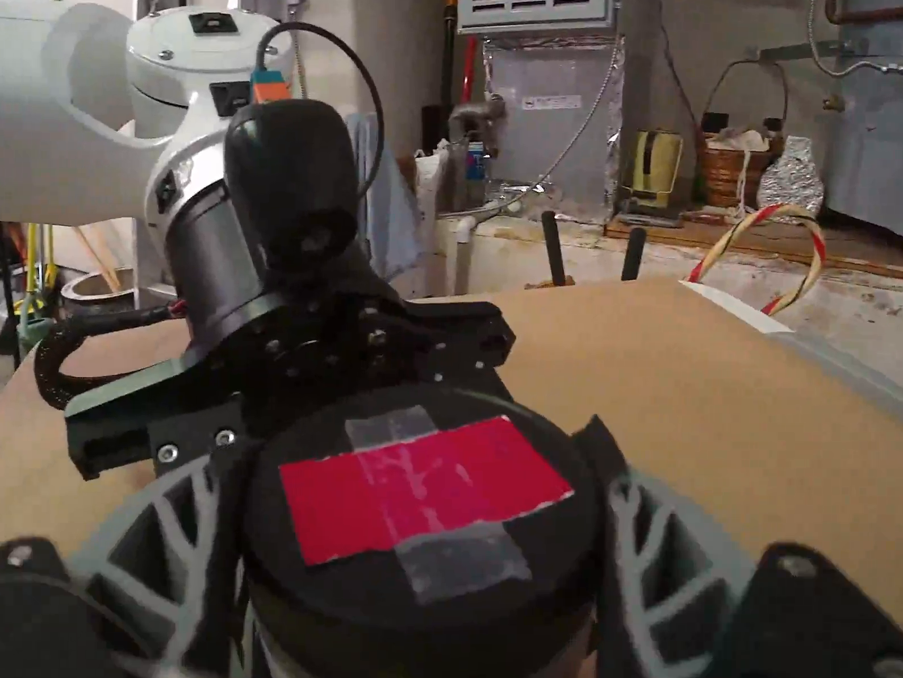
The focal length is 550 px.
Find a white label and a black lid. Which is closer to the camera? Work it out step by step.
White label: at (531, 101), depth ≈ 139.2 cm
Black lid: at (350, 618), depth ≈ 7.7 cm
Compare the depths: 7.7 < 139.2
Closer to the camera: black lid
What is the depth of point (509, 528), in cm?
9.1
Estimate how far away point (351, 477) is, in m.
0.103
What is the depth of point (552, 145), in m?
1.401
